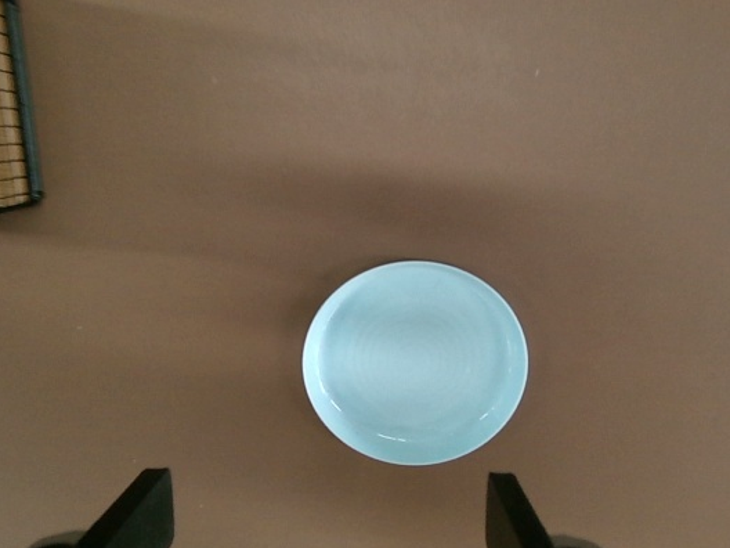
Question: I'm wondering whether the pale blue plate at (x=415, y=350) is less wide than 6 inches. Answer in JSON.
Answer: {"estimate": false}

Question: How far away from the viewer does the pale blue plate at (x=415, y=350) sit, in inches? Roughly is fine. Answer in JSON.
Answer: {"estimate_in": 18}

